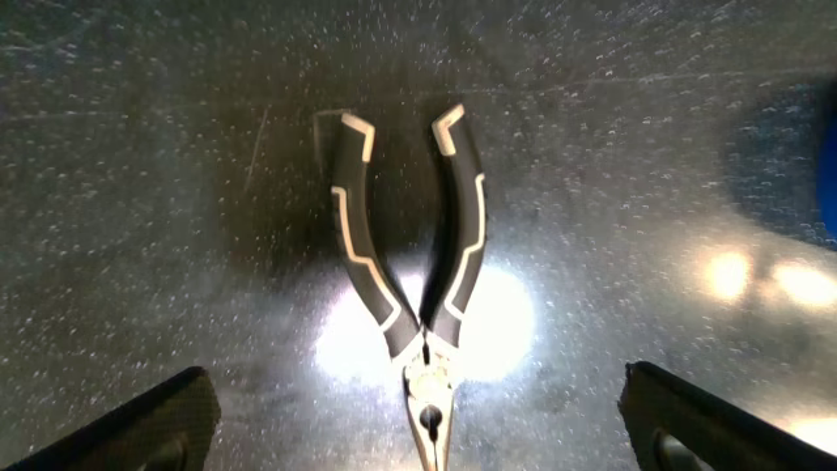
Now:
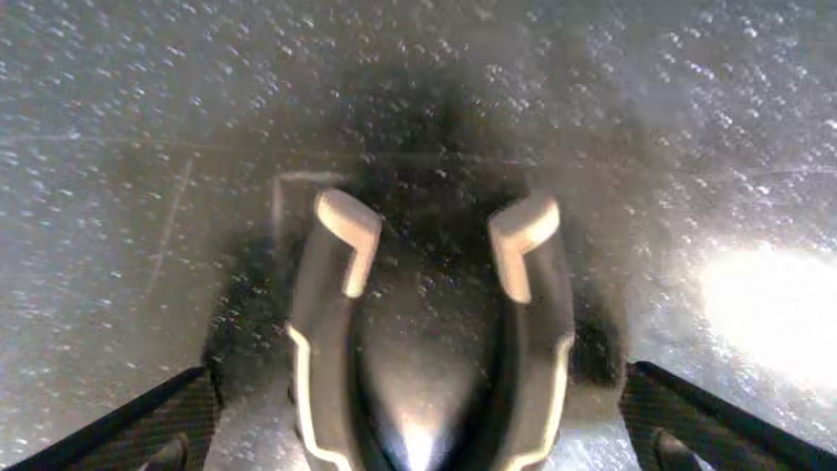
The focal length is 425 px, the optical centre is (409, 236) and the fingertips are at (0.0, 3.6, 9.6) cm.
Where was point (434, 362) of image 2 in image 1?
[414, 217]
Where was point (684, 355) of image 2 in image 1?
[554, 195]
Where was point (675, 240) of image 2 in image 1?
[535, 127]
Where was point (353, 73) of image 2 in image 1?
[350, 54]
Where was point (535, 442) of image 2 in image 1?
[474, 237]
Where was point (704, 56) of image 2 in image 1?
[528, 29]
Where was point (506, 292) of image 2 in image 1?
[442, 153]
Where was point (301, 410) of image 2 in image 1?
[344, 234]
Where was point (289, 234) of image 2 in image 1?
[323, 147]
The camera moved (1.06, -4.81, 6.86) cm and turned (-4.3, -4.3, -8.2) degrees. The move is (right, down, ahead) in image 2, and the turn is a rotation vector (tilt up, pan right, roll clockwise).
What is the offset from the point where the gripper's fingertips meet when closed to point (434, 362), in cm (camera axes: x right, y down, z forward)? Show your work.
Same point in image 1: (414, 217)
Lens distortion: small
With the camera's turn undone = (414, 217) rotated by (4.3, 4.3, 8.2) degrees = (451, 188)
Parallax in y = 188 - 362 = -174 px
Pixels from centre = 188 - 236 = -48 px
Depth = (focal length * move down - pixels from centre * move ahead) / parallax = (425 * (-4.81) - (-48) * 6.86) / (-174) = (-2044.25 - (-329.28)) / (-174) = -1714.97 / (-174) = 9.9 cm
Right of the camera = (x - centre x) * depth / focal length = (434 - 409) * 9.9 / 425 = 0.6 cm
Down from the camera = (y - centre y) * depth / focal length = (362 - 236) * 9.9 / 425 = 2.9 cm
From the fingertips = (right, down, depth) - fingertips = (0.6, 2.9, 9.9) - (0.0, 3.6, 9.6) = (0.6, -0.7, 0.3) cm
If I closed now, would that point be between the fingertips? yes
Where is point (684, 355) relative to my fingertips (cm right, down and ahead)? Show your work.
Same point in image 1: (554, 195)
Lens distortion: small
With the camera's turn undone = (554, 195) rotated by (4.3, 4.3, 8.2) degrees = (599, 185)
Parallax in y = 185 - 355 = -170 px
Pixels from centre = 185 - 236 = -51 px
Depth = (focal length * move down - pixels from centre * move ahead) / parallax = (425 * (-4.81) - (-51) * 6.86) / (-170) = (-2044.25 - (-349.86)) / (-170) = -1694.39 / (-170) = 10.0 cm
Right of the camera = (x - centre x) * depth / focal length = (684 - 409) * 10.0 / 425 = 6.5 cm
Down from the camera = (y - centre y) * depth / focal length = (355 - 236) * 10.0 / 425 = 2.8 cm
From the fingertips = (right, down, depth) - fingertips = (6.5, 2.8, 10.0) - (0.0, 3.6, 9.6) = (6.5, -0.8, 0.4) cm
If I closed now, would that point be between the fingertips? no
